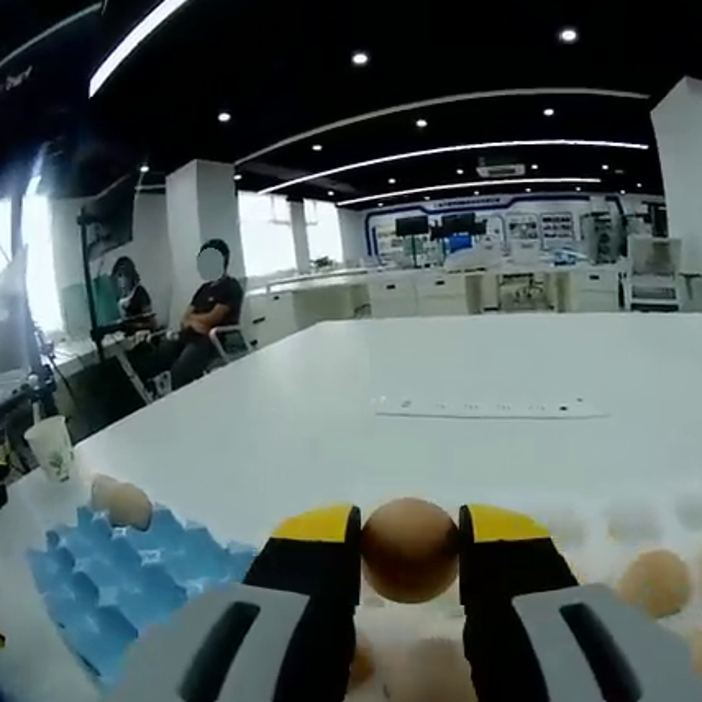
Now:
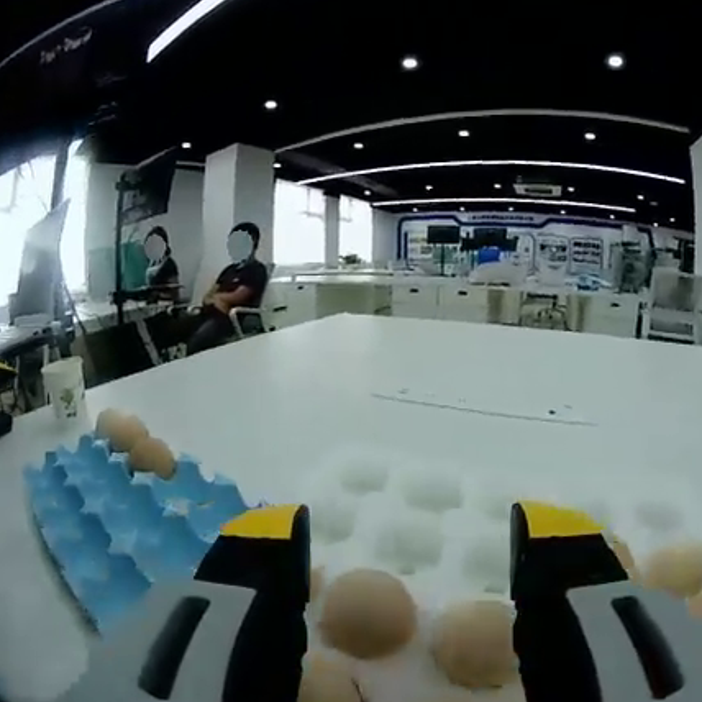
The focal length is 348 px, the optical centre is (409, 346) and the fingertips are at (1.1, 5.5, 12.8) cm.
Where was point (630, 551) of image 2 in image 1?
[679, 558]
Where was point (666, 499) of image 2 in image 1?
[699, 492]
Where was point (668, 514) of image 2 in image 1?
out of view
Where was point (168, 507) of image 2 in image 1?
[188, 585]
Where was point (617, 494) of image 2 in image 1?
[650, 493]
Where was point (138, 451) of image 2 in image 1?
[142, 524]
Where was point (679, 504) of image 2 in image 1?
out of view
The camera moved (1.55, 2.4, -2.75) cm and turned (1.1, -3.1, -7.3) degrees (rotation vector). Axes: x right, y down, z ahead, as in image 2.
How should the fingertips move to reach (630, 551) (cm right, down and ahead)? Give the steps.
Match in image 1: (679, 558)
Lens distortion: too large to triangulate
Estimated depth: about 13.9 cm
Right of the camera: about 12.3 cm
Down from the camera: about 11.4 cm
Offset = (right, down, depth) - fingertips = (12.3, 11.4, 13.9) - (1.1, 5.5, 12.8) = (11.2, 5.9, 1.1) cm
Between the fingers? no
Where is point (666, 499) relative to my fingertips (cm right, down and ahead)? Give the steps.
Match in image 1: (699, 492)
Lens distortion: too large to triangulate
Estimated depth: about 18.1 cm
Right of the camera: about 18.5 cm
Down from the camera: about 11.0 cm
Offset = (right, down, depth) - fingertips = (18.5, 11.0, 18.1) - (1.1, 5.5, 12.8) = (17.4, 5.5, 5.3) cm
Between the fingers? no
